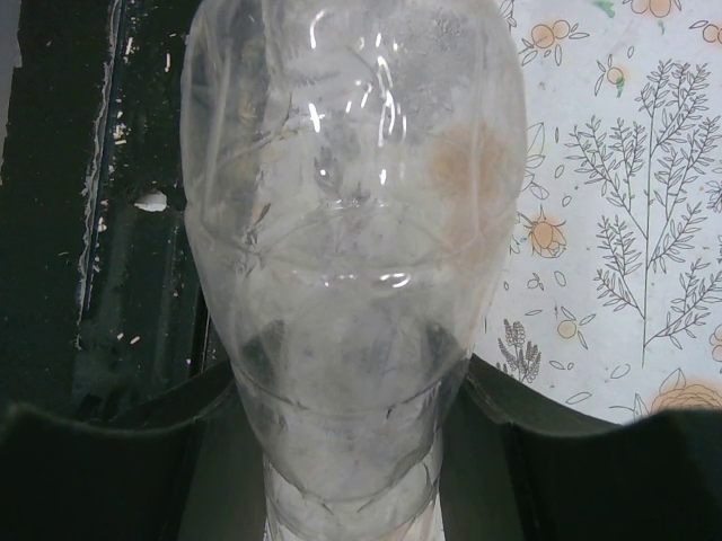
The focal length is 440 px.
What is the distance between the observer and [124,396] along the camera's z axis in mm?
236

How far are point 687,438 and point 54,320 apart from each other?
278 millimetres

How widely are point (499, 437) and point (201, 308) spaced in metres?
0.20

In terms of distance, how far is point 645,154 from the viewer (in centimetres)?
22.2

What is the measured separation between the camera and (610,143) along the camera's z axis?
22.3 centimetres

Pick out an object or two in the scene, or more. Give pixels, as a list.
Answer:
- bottle (351,225)

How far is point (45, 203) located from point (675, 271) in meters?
0.33

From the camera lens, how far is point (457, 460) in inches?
3.70

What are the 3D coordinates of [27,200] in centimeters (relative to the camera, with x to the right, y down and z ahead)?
(-18.2, -4.1, 23.8)

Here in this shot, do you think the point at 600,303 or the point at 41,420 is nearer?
the point at 41,420

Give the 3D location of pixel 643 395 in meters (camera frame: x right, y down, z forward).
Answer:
(0.141, 0.060, 0.219)

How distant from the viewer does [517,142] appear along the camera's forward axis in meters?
0.23

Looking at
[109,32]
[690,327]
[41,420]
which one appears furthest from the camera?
[109,32]

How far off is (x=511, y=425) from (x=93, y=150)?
0.26 metres

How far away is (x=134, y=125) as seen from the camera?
0.24m

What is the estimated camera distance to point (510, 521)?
0.215 feet

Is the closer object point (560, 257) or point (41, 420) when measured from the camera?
point (41, 420)

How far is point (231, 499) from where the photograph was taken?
7.9 cm
